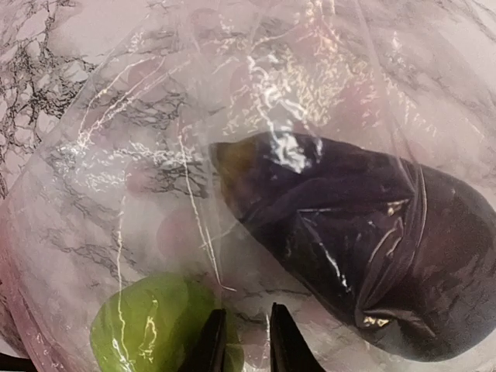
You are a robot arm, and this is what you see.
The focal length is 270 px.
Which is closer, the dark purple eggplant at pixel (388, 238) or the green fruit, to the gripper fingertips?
the green fruit
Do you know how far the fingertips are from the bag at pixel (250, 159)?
8.1 cm
